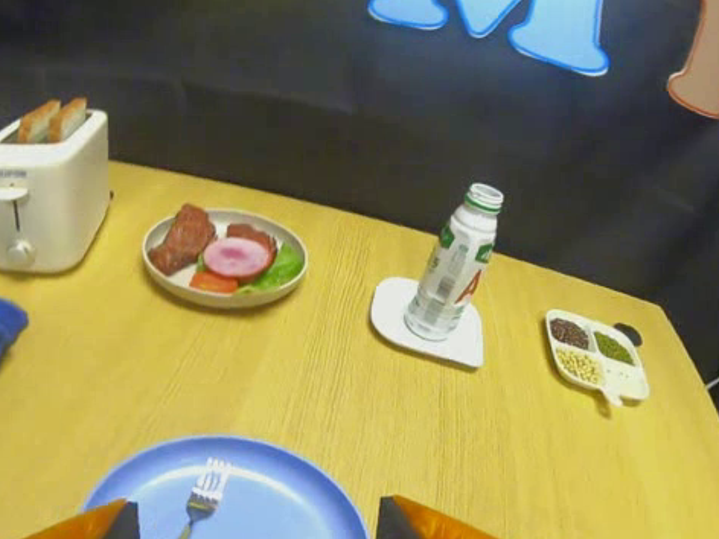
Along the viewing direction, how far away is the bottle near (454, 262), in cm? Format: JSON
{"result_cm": 48.2}

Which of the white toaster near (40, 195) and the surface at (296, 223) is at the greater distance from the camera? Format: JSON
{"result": "surface at (296, 223)"}

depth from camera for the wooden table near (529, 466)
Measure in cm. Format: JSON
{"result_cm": 40.2}

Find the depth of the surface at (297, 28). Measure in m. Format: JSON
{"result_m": 0.588}

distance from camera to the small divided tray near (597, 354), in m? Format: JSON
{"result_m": 0.568}

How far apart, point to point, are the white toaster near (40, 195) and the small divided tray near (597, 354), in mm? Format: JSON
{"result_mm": 666}

